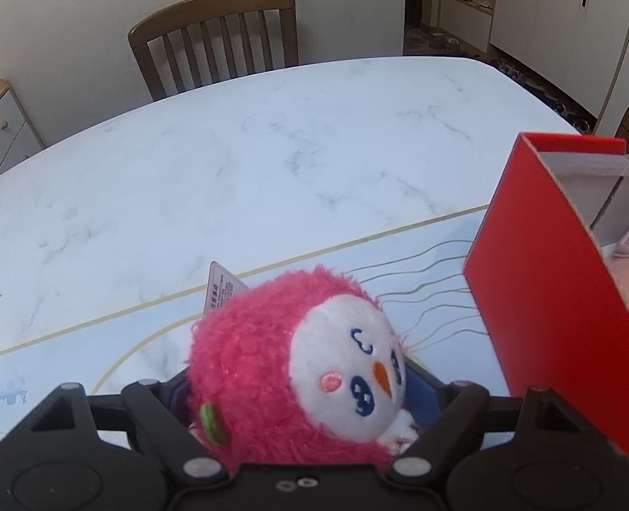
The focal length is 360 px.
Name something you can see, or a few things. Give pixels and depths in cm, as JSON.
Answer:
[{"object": "red box wall", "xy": [555, 319], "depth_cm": 12.5}, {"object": "fluffy pink plush toy", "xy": [268, 367], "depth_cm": 10.3}, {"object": "pale blue mat", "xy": [53, 367], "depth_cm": 19.3}, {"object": "white marble table", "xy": [220, 162], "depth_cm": 30.2}]

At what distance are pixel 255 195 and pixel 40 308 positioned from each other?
0.660ft

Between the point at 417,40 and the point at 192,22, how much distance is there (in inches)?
85.89

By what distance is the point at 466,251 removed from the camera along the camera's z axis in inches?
9.00

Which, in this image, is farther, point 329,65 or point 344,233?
point 329,65

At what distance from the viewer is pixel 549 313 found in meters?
0.128

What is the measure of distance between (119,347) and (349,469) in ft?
0.646

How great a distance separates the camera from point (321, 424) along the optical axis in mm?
99

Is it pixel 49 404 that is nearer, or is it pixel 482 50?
pixel 49 404

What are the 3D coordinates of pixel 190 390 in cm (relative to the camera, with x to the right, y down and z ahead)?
(-4.2, 4.5, 10.8)

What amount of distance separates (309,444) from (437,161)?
10.14 inches

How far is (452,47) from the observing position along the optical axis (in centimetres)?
214.6

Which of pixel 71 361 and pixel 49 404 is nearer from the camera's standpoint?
pixel 49 404

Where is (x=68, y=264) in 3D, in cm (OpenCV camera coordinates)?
(-20.6, 0.4, 24.7)

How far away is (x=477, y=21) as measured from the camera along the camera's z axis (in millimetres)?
1962

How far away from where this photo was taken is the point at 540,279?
0.134 m

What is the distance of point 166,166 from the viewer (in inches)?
12.06

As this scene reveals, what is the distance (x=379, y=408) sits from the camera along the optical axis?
0.350 feet
